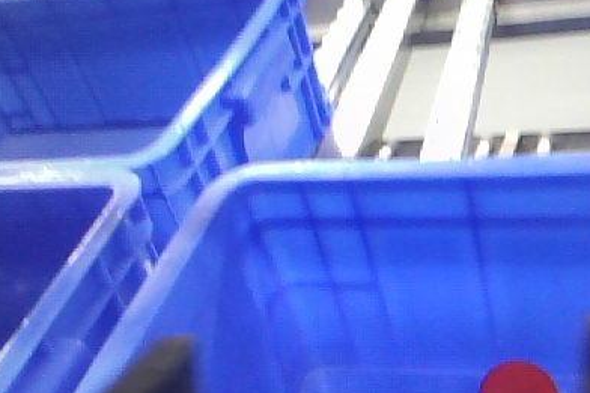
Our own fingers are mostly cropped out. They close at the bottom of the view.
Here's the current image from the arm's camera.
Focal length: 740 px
Work out how much the end effector should move sideways and vertically to point at the red cap at (518, 392). (Unit: millimetres) Return JSON. Positive means left and up.

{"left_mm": -67, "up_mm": -151}

